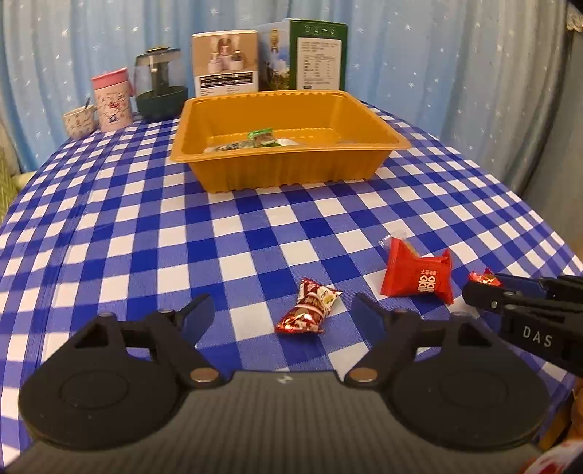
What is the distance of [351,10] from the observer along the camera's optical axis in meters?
0.62

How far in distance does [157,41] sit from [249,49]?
0.43m

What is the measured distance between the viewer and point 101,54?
1.994 feet

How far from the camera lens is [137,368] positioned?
5.6cm

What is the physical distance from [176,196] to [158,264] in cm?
10.6

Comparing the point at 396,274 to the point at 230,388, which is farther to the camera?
the point at 396,274

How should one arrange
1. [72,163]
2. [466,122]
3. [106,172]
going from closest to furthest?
[106,172], [72,163], [466,122]

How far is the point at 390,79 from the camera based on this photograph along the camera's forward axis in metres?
0.77

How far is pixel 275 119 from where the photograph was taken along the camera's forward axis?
1.393 ft

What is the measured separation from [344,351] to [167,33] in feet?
2.97

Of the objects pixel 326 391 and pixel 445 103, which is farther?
pixel 445 103

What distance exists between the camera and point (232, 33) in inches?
16.95

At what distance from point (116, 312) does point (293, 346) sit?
0.467ft

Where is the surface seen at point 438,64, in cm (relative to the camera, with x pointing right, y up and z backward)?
(56.2, 60.2, -73.1)

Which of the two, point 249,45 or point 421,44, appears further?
point 421,44

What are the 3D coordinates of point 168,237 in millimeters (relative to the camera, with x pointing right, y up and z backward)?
(-112, -7, -250)

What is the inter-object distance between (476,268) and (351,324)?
0.15 m

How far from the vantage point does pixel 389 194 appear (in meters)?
0.32

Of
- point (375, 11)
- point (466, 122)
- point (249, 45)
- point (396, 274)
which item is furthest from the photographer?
point (466, 122)

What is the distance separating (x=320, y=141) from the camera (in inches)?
16.36

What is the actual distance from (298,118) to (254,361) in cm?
38.7

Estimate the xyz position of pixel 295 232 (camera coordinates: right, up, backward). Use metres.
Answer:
(0.011, -0.001, -0.261)

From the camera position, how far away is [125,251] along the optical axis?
0.765 feet
